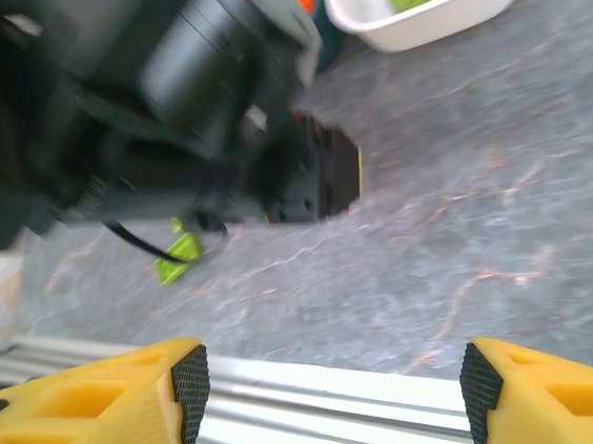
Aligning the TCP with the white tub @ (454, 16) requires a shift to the right.
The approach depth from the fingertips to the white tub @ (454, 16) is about 28.3 centimeters.
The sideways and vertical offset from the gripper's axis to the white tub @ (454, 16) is 9.5 centimeters to the right and 6.3 centimeters up.
